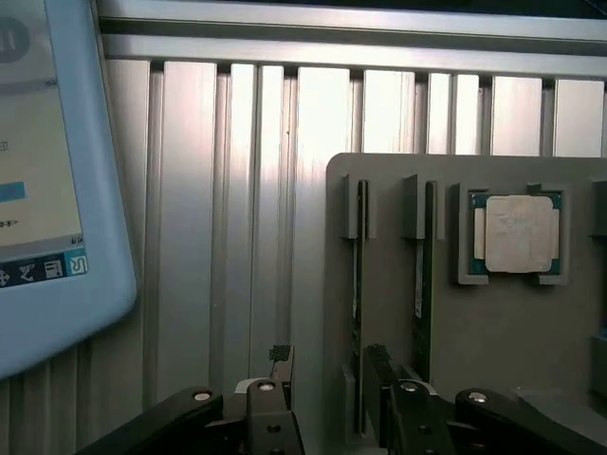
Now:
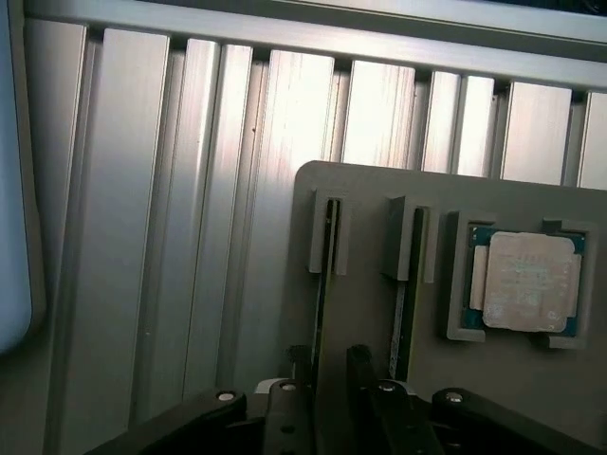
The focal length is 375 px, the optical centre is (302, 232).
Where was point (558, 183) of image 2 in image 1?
[537, 154]
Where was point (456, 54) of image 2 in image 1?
[447, 58]
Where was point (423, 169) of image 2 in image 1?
[428, 152]
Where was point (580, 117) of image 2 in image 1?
[551, 99]
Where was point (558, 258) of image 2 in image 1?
[540, 213]
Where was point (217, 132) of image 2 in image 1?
[261, 137]
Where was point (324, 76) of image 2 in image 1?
[343, 84]
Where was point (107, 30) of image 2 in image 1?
[166, 63]
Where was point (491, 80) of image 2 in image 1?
[476, 76]
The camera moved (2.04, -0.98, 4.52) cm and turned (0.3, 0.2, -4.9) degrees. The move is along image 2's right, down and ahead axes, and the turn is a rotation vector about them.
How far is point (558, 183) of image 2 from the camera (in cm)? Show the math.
Same point in image 1: (537, 154)
Lens distortion: small
Corrected for the turn = (537, 154) rotated by (-0.3, -0.2, 4.9) degrees = (541, 176)
Shift in x = 541 - 558 = -17 px
Pixels from centre = 541 - 302 = 239 px
Depth = (focal length × move right - pixels from centre × move ahead) / shift = (375 × 2.04 - 239 × 4.52) / (-17) = (765 - 1080.28) / (-17) = -315.28 / (-17) = 18.5 cm
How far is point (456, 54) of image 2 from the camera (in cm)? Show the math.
Same point in image 1: (447, 58)
Lens distortion: small
Corrected for the turn = (447, 58) rotated by (-0.3, -0.2, 4.9) degrees = (459, 74)
Shift in y = 74 - 54 = 20 px
Pixels from centre = 74 - 232 = -158 px
Depth = (focal length × move down - pixels from centre × move ahead) / shift = (375 × (-0.98) - (-158) × 4.52) / 20 = (-367.5 - (-714.16)) / 20 = 346.66 / 20 = 17.3 cm
